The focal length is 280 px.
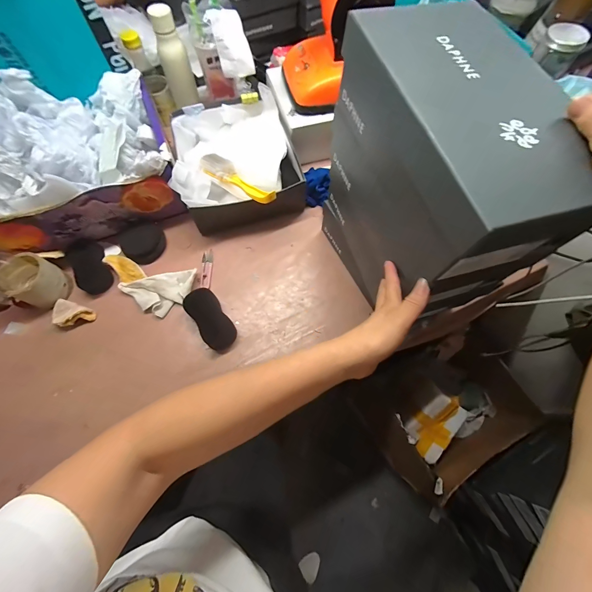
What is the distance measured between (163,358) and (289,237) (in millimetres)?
375

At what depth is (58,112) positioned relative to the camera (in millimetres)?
564

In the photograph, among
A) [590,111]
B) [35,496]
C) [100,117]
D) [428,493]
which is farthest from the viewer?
[428,493]

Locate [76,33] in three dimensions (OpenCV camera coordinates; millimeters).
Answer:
(-526, -631, 671)

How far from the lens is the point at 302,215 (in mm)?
679

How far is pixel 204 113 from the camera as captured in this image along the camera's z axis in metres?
0.711

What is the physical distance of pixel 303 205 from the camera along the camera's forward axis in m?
0.672

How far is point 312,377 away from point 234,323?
1.091 ft

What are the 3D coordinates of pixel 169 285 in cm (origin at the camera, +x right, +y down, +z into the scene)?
(-26.9, -2.2, 59.2)

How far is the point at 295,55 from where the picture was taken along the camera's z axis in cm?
64.3

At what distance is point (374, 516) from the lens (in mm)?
1088

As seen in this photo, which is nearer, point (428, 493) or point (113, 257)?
point (113, 257)

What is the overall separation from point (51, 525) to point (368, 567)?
1.268 metres

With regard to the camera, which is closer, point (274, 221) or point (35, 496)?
point (35, 496)

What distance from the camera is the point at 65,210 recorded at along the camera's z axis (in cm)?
54.2

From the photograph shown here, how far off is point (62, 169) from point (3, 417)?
45.6cm

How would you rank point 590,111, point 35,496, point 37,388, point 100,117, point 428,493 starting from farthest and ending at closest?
1. point 428,493
2. point 100,117
3. point 37,388
4. point 590,111
5. point 35,496

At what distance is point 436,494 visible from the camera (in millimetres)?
709

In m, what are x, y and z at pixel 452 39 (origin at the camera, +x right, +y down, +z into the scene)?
(0.162, -0.265, 0.289)

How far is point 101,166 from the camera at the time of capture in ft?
1.854

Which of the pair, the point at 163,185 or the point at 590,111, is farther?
the point at 163,185

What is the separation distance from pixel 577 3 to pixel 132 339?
1.262 meters

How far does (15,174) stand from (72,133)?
139mm
